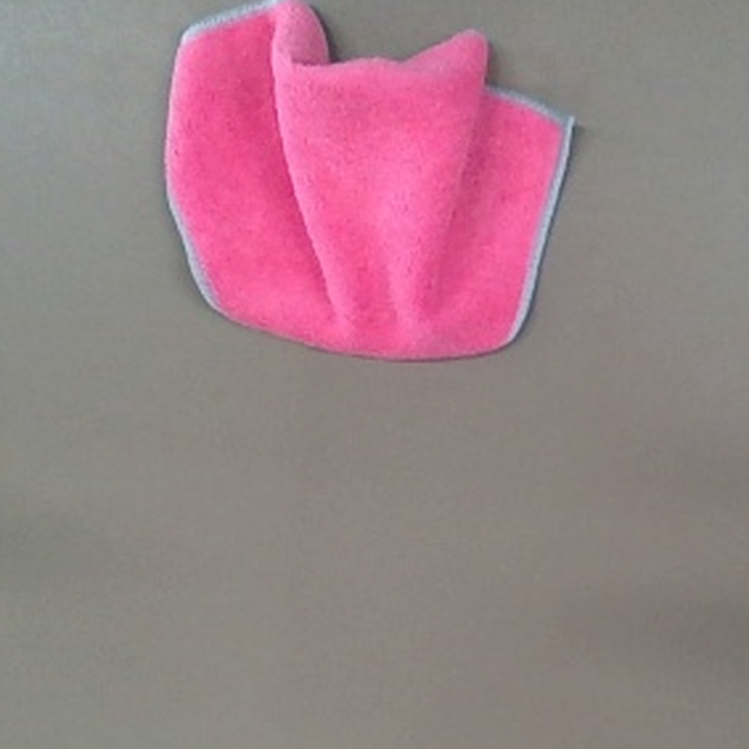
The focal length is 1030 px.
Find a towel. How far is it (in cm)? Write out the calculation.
Location: (363, 205)
Endpoints: (164, 146), (549, 219)
Span in pixels = √((549 − 164)² + (219 − 146)²) = 392 px
Actual span ≈ 19.8 cm
Distance from the camera = focal length × actual span ÷ span in pixels = 1030 × 19.8 ÷ 392 = 52.0 cm
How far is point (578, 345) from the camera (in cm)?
55.3
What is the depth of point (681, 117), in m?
0.522
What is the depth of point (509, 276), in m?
0.539
